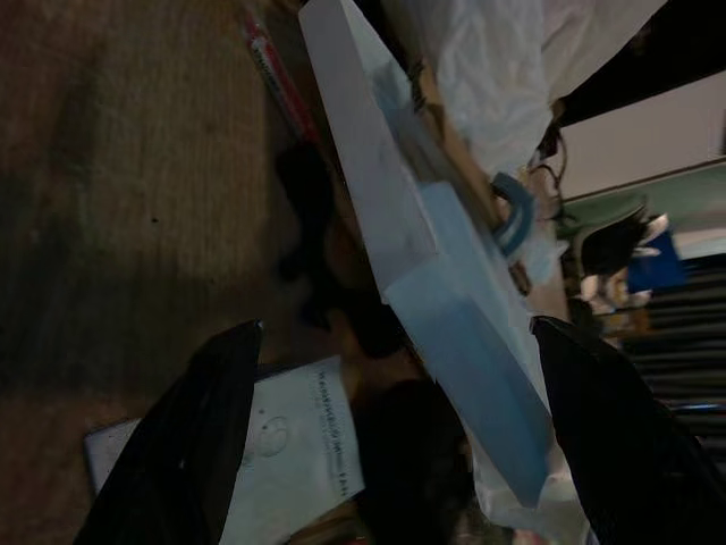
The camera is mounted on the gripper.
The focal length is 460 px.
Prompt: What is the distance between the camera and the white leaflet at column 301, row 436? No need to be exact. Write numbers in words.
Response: fourteen centimetres

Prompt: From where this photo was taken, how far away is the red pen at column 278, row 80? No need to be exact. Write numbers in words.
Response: twenty-one centimetres

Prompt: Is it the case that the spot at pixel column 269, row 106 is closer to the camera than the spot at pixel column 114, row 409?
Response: no

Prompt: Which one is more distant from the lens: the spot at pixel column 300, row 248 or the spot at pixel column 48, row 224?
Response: the spot at pixel column 300, row 248

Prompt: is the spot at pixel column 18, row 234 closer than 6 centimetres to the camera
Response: no

